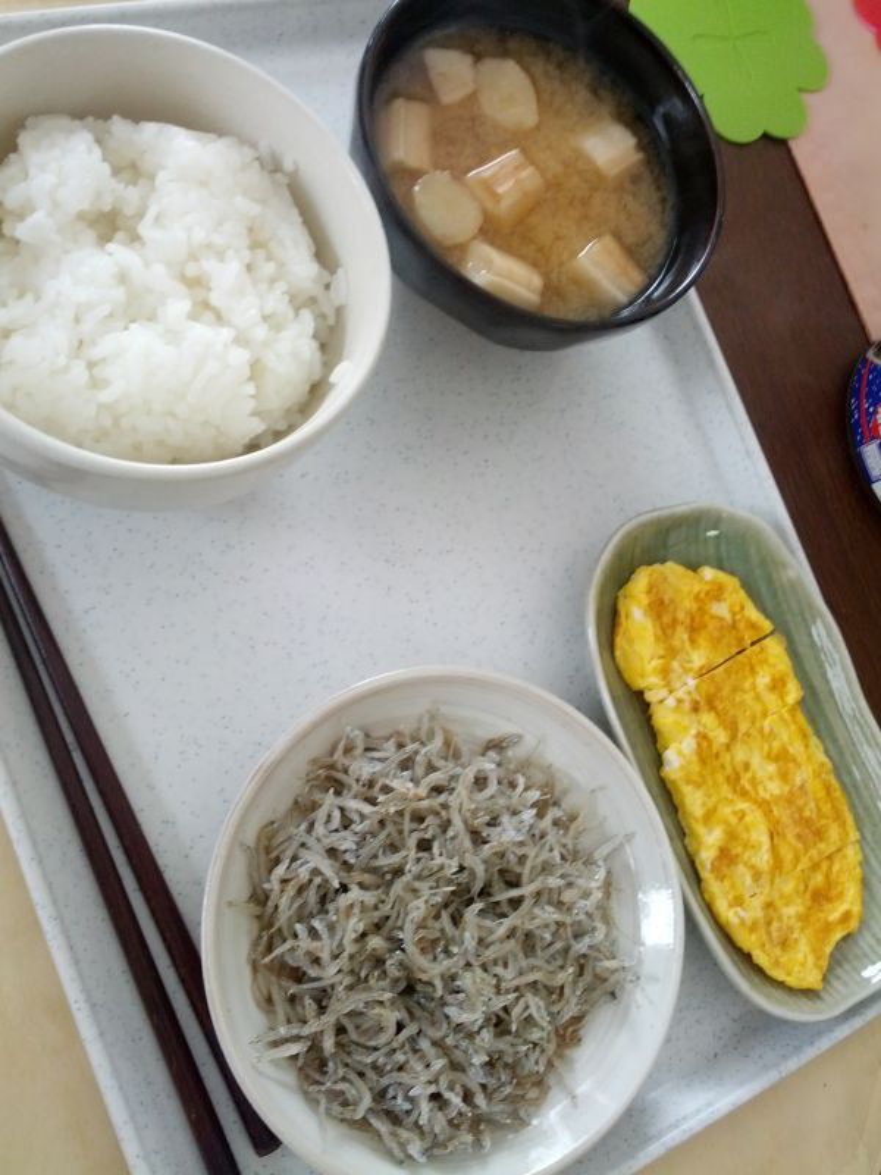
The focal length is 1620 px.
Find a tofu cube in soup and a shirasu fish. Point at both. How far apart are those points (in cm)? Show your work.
Tofu cube in soup: at (507, 187), depth ≈ 48.0 cm
Shirasu fish: at (426, 933), depth ≈ 43.6 cm
Offset across the image ≈ 21.3 cm
Depth offset = 48.0 − 43.6 = 4.4 cm
Distance = √(offset across the image² + depth offset²) = √(21.3² + 4.4²) = 21.7 cm
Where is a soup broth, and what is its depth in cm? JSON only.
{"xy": [526, 171], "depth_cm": 48.4}
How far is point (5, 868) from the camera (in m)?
0.426
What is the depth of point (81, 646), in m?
0.441
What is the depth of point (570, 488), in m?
0.496
